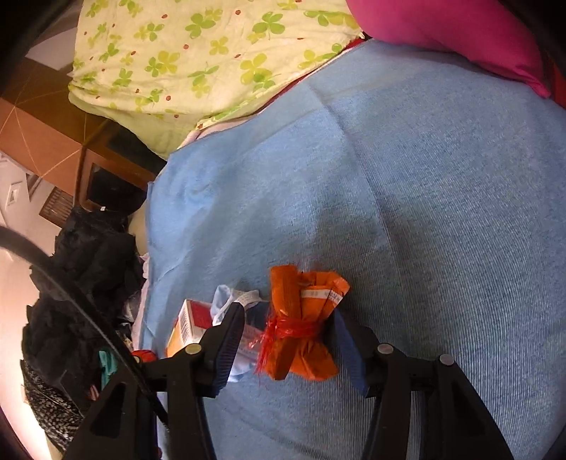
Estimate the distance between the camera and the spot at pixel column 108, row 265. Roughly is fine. 457 mm
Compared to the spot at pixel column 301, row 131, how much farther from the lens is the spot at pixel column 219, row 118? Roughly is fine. 205 mm
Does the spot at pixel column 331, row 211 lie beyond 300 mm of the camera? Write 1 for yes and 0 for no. 0
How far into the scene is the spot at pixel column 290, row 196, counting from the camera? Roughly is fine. 195 mm
